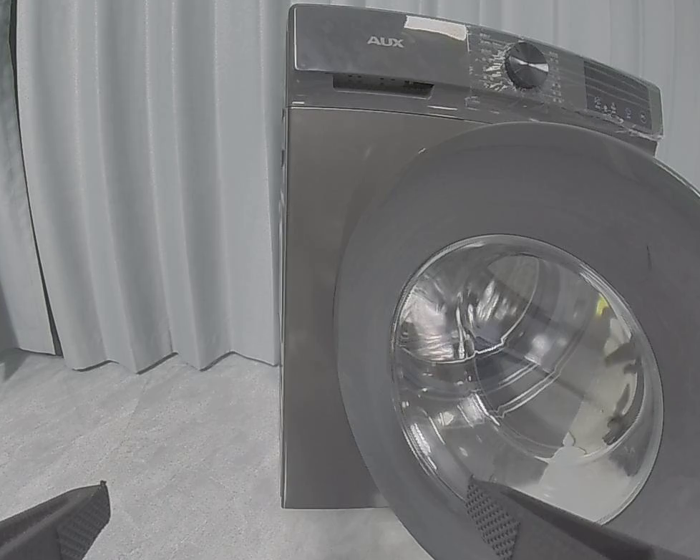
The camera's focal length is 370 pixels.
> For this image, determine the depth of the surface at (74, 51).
around 0.709 m
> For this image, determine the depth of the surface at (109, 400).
around 0.880 m
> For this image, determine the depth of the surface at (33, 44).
around 0.640 m
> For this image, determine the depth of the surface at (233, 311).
around 1.077 m
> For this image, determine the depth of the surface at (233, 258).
around 1.017 m
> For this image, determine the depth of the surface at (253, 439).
around 0.848 m
